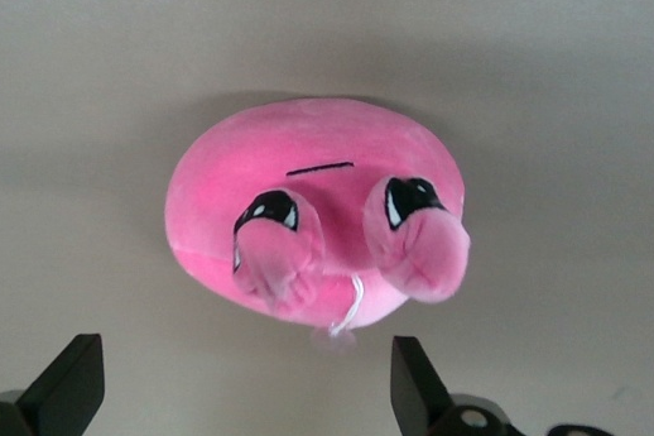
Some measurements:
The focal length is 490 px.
On a slide of this picture viewed from its printed side, which way from the pink toy is the dark eye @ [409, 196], right or left? Return JSON. -> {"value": "right"}
From the camera's view, the space between the dark eye and the pink toy lies on which side of the dark eye, right or left? Return JSON. -> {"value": "left"}
